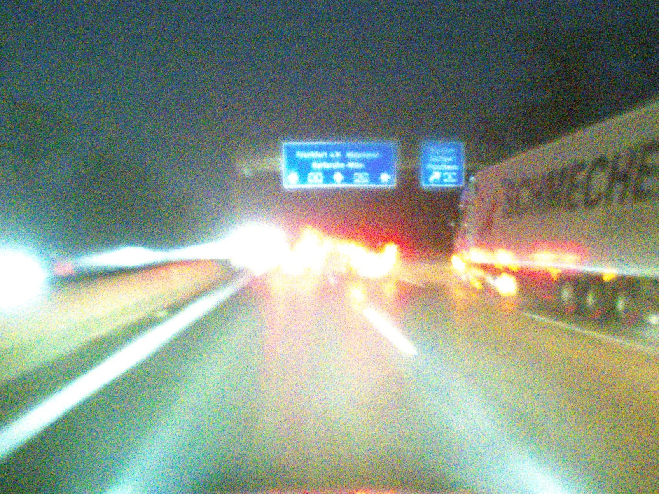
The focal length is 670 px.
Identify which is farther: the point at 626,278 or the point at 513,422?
the point at 626,278

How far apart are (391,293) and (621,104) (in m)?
42.2

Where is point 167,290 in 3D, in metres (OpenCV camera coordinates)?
(-4.16, 1.07, 17.00)

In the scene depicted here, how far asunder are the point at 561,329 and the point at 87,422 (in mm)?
9243

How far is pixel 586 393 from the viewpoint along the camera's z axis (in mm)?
7070

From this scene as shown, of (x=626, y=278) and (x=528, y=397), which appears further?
(x=626, y=278)

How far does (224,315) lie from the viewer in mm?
14041

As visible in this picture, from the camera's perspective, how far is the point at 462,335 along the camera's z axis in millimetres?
11781

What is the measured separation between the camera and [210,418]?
19.2ft

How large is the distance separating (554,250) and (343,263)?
38203 mm

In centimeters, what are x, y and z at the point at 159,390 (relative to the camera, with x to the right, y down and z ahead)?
(-178, 143, 691)

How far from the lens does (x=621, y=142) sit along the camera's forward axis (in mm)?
13118

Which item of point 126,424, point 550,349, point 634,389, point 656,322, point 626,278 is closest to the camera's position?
point 126,424

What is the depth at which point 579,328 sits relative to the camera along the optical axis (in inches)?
509

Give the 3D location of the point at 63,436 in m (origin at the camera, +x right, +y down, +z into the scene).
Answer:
(-2.10, 1.42, 5.20)

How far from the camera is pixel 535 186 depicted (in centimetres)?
1773

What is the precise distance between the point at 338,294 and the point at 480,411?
48128 millimetres

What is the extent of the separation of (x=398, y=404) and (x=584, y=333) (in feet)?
22.8

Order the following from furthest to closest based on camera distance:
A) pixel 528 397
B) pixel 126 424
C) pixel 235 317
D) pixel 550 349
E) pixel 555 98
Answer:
pixel 555 98 → pixel 235 317 → pixel 550 349 → pixel 528 397 → pixel 126 424

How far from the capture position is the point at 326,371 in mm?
8088

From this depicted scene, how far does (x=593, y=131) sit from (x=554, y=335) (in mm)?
4846

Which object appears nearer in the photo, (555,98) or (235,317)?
(235,317)

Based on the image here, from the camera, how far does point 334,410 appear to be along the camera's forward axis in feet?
20.4
